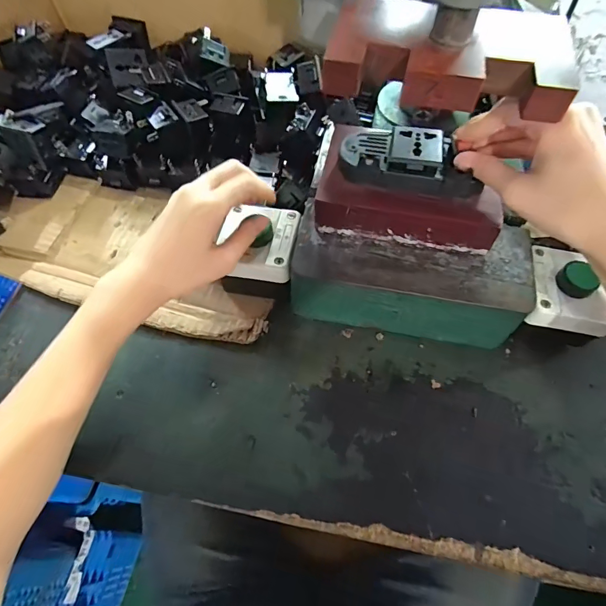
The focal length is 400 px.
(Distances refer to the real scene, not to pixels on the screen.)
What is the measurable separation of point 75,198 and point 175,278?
230 mm

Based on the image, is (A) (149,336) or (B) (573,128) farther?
(A) (149,336)

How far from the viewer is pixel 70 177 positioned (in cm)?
44.4

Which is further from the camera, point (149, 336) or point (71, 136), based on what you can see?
point (71, 136)

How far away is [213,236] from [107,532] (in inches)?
27.54

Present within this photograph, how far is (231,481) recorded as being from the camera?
12.02 inches

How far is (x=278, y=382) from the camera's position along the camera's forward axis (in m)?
0.34

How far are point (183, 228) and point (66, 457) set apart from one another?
0.18 m

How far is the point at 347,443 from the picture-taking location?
31.8 cm

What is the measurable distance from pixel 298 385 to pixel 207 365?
80 millimetres

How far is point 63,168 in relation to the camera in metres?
0.45

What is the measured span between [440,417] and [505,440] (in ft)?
0.17

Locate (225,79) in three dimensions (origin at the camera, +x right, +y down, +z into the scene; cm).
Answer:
(-8.7, -25.1, 45.0)

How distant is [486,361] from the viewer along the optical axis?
1.151 ft

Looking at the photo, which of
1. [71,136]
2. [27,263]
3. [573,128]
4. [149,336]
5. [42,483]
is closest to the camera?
[573,128]

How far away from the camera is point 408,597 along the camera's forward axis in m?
0.41

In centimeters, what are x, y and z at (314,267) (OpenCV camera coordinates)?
(0.9, -2.8, 32.1)

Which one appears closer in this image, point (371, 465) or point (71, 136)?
point (371, 465)

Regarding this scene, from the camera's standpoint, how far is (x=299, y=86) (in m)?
0.44

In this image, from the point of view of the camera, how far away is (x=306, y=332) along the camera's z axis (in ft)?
1.20

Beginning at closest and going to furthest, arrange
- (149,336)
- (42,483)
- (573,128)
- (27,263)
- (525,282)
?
(573,128) → (42,483) → (525,282) → (149,336) → (27,263)

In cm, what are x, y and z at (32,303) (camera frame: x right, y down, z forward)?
(-25.3, 0.0, 37.5)

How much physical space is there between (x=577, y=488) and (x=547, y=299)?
5.64 inches
